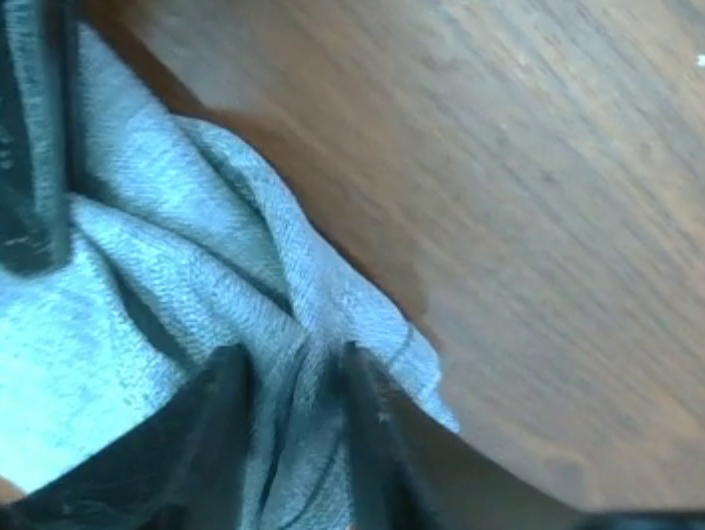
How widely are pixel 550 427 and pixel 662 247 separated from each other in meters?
0.05

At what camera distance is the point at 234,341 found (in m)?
0.15

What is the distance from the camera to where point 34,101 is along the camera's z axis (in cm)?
12.0

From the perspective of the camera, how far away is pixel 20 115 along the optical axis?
0.12 metres

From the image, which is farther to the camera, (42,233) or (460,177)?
(460,177)

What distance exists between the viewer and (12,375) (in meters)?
0.15

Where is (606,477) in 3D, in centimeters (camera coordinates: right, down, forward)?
(6.3, 5.3, 20.1)

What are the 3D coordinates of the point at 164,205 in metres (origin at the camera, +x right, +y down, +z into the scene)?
(-0.037, -0.012, 0.153)

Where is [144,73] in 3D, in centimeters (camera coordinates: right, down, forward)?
(-4.3, -4.0, 16.1)

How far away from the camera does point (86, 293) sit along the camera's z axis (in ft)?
0.50

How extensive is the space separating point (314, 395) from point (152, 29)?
80mm

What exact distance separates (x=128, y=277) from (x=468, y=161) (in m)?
0.07

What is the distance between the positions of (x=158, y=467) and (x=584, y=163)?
11.9 cm

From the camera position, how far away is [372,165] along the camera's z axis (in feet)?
0.56

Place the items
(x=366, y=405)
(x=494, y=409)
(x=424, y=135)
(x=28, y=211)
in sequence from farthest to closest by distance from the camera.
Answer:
(x=494, y=409) → (x=424, y=135) → (x=28, y=211) → (x=366, y=405)

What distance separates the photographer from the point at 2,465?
0.540 feet

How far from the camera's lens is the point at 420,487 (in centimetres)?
8.1

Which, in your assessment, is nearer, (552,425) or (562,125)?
(562,125)

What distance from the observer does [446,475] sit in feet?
0.28

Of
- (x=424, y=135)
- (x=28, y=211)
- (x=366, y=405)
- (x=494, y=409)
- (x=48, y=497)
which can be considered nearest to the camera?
(x=48, y=497)

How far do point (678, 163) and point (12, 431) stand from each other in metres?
0.15
